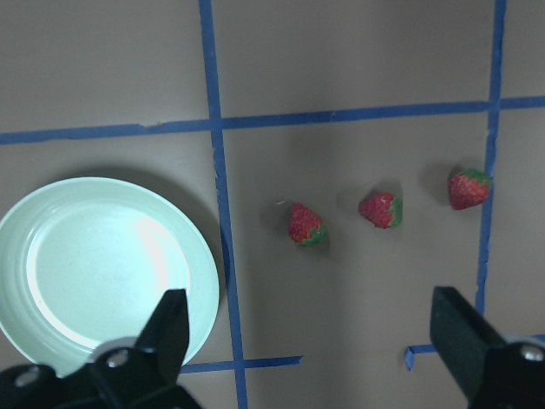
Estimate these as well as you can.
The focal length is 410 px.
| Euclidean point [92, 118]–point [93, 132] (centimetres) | 1.2 |
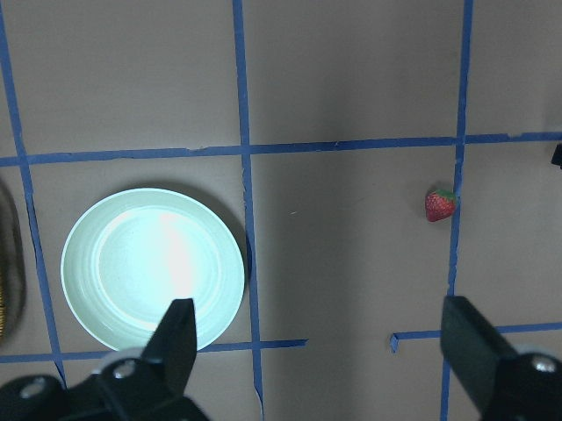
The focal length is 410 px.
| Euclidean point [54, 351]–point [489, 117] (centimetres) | 57.7 |
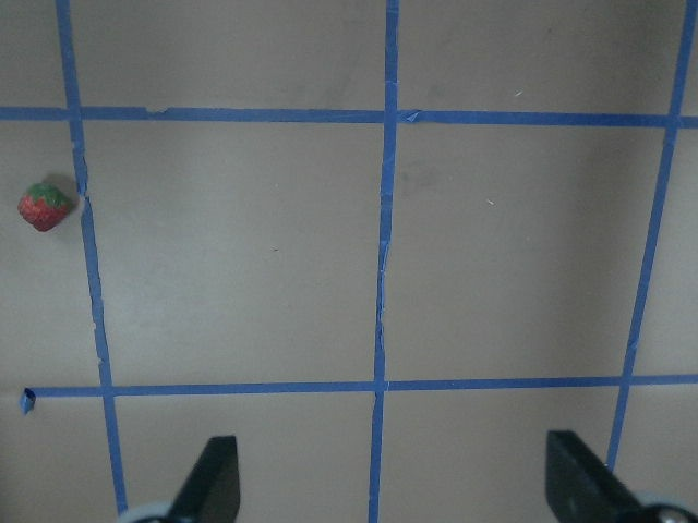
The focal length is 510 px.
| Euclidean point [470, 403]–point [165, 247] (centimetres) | 31.2 |
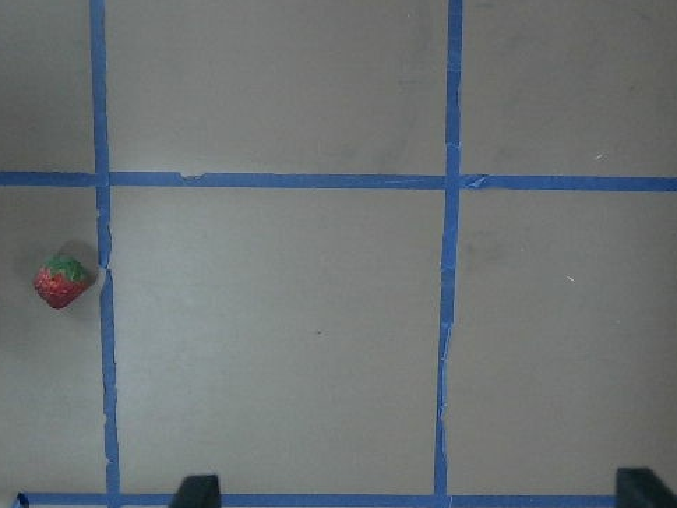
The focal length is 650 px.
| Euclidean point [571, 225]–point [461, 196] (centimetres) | 8.2 |
